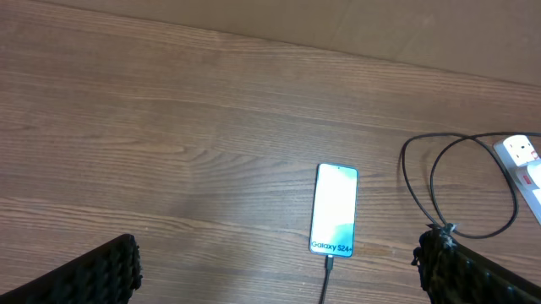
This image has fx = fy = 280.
If the phone were in the middle of the frame, which direction, left or right, would the camera turn to put the white adapter there instead? -> right
Would sliding the white adapter a little leftward in the image bring it nearer to the phone? -> yes
Cropping in from just one edge, from which edge, bottom or top, would the white adapter survive longer than the phone? -> bottom
